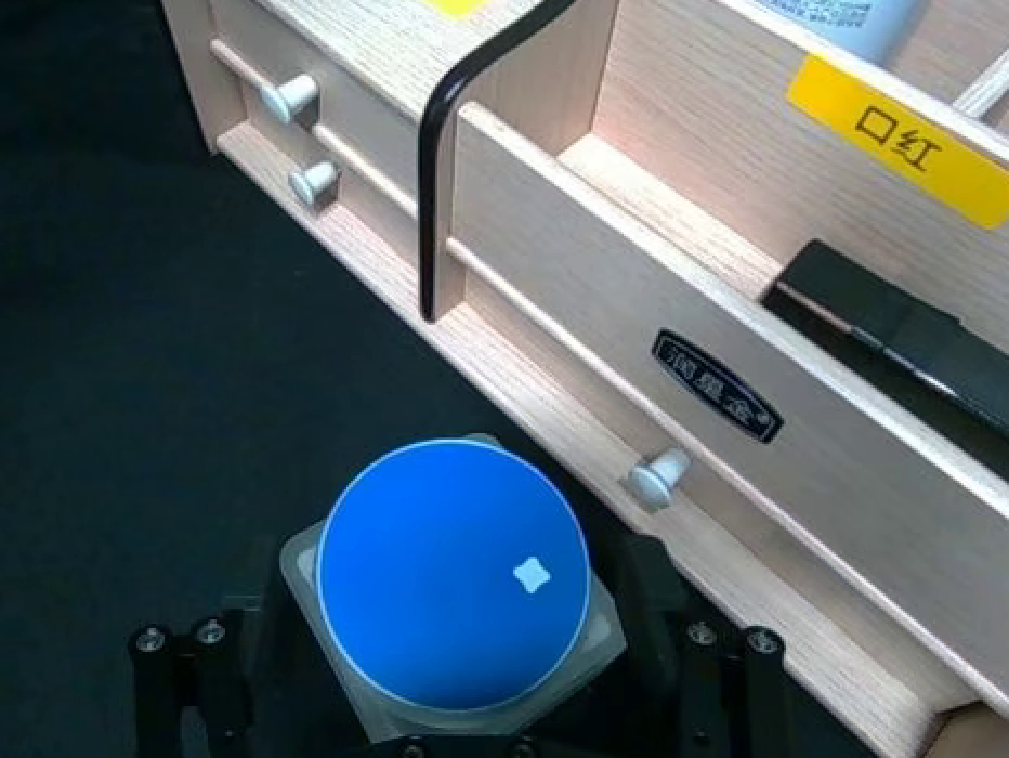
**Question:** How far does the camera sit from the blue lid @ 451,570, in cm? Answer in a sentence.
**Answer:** The blue lid @ 451,570 lies at roughly 16.8 centimeters from the camera.

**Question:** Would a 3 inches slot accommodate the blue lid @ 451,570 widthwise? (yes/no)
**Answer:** Yes

